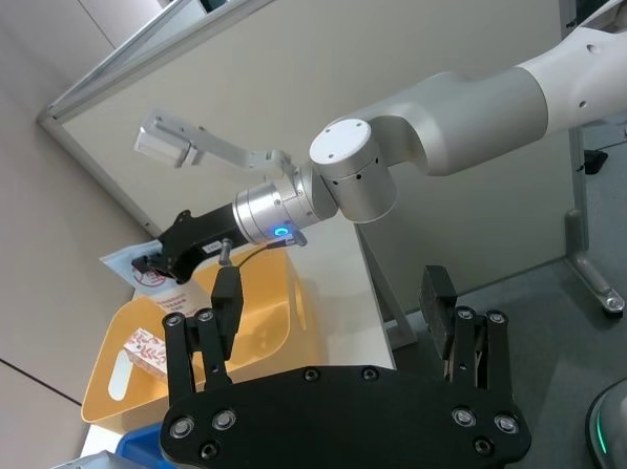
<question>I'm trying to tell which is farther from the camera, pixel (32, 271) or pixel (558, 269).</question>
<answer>Pixel (558, 269).</answer>
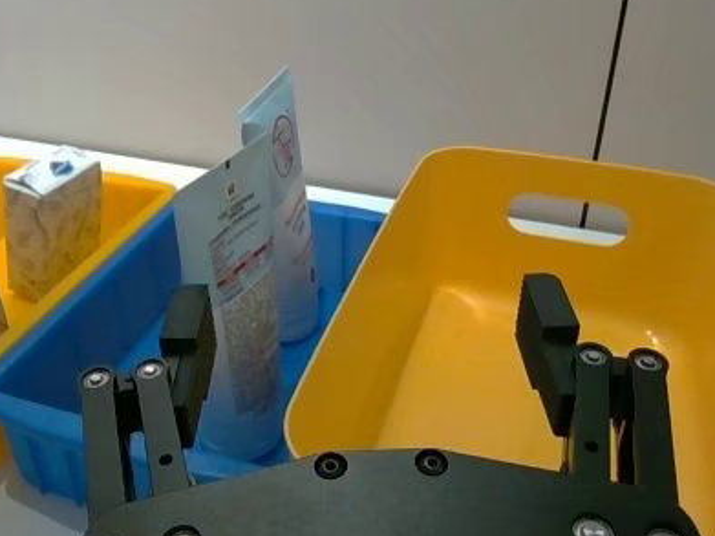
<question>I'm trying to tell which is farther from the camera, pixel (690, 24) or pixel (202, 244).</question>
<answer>Pixel (690, 24).</answer>
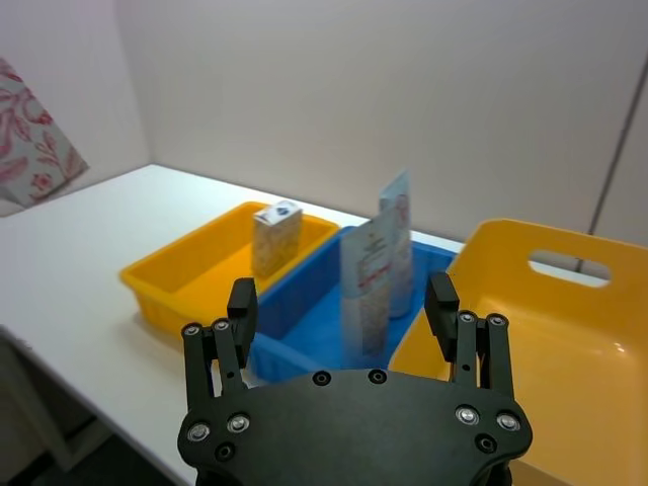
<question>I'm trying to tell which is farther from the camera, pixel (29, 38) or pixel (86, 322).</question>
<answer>Pixel (29, 38).</answer>
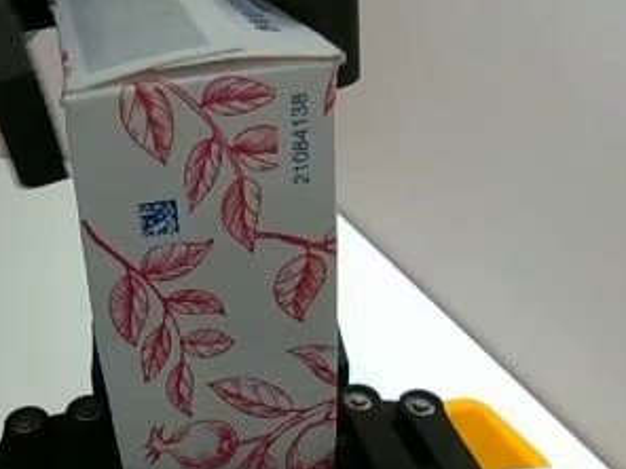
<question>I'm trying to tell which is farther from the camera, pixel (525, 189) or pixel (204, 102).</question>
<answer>Pixel (525, 189).</answer>
